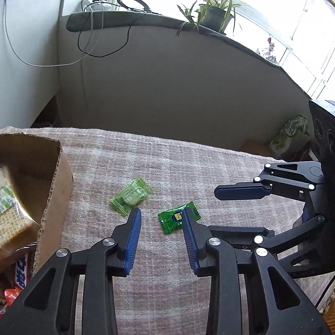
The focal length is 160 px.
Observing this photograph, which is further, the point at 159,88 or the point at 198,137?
the point at 198,137

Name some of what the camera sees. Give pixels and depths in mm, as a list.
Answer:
- cardboard box [55,190]: 103 mm
- pale green candy [130,197]: 174 mm

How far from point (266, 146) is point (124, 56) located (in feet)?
2.877

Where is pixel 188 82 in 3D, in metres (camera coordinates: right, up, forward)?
(0.078, 0.315, 0.528)

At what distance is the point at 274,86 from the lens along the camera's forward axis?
20.69 inches

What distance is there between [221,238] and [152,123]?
61.2cm

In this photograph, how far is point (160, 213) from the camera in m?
0.176

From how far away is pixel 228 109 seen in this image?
2.088 ft

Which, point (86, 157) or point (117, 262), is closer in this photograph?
point (117, 262)

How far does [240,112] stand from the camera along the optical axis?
2.128 ft

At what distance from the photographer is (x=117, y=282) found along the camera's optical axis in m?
0.120

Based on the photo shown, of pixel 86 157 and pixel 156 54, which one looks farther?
pixel 156 54

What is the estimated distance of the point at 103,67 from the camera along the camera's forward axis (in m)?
0.440

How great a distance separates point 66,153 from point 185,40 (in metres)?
0.495

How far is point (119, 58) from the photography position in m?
0.428

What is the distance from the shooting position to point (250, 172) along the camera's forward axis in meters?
0.264

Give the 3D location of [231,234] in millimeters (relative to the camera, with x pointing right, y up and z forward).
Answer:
(50, -52, 109)

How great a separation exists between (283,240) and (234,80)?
0.622 meters
